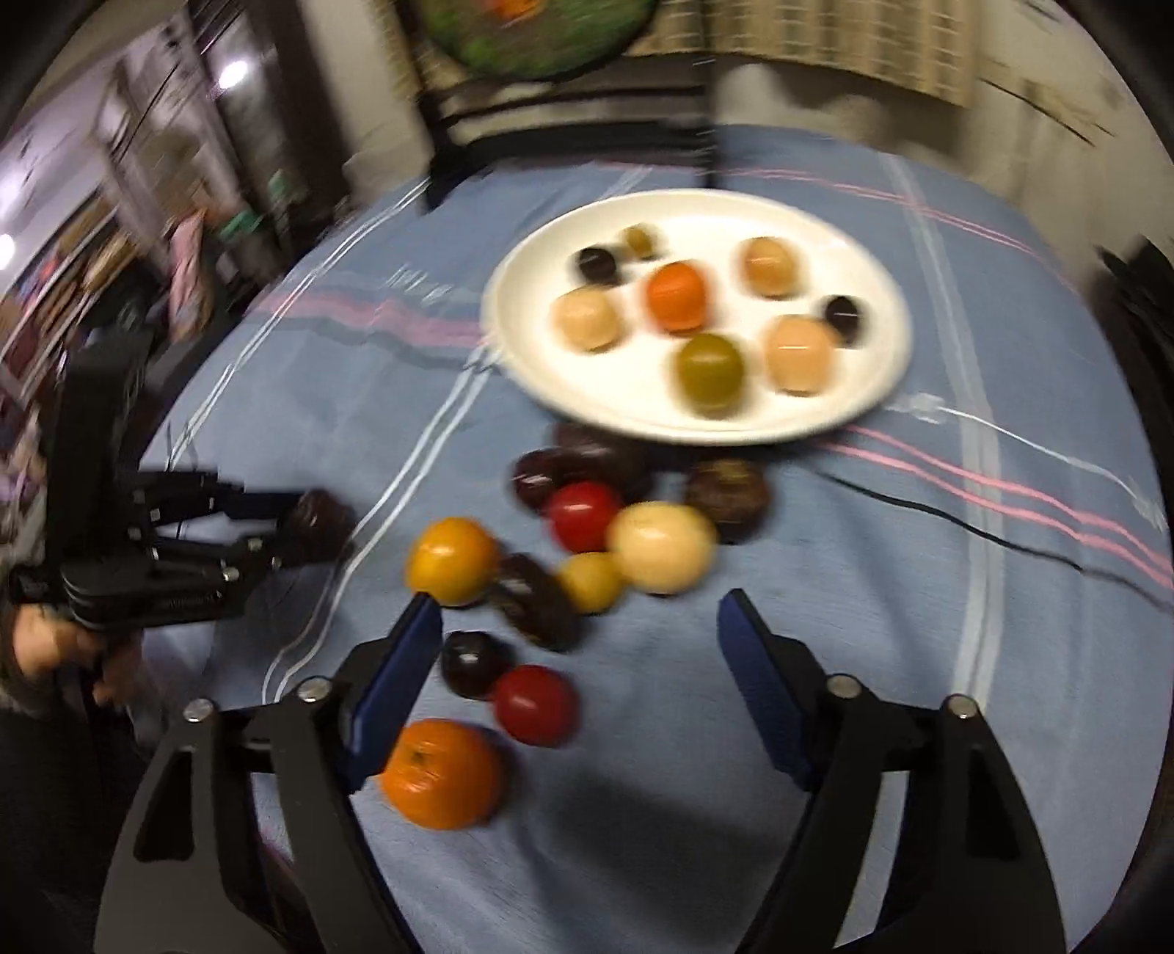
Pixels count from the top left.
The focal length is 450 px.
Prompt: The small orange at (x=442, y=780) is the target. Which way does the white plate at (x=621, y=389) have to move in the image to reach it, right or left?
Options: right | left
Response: left

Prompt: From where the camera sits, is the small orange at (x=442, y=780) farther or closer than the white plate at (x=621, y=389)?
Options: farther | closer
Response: closer

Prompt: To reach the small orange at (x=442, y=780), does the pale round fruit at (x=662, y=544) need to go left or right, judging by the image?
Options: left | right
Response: left

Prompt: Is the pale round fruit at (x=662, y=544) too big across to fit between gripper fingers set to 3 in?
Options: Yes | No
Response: No

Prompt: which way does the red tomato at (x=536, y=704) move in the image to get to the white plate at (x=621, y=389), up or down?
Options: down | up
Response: up

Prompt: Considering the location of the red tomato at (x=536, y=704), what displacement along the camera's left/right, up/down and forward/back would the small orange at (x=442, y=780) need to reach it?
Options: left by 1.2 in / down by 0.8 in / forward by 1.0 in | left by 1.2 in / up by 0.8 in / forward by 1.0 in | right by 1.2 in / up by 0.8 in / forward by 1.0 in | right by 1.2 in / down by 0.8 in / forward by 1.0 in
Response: right by 1.2 in / up by 0.8 in / forward by 1.0 in

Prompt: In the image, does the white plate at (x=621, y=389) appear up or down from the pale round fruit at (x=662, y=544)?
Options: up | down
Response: up

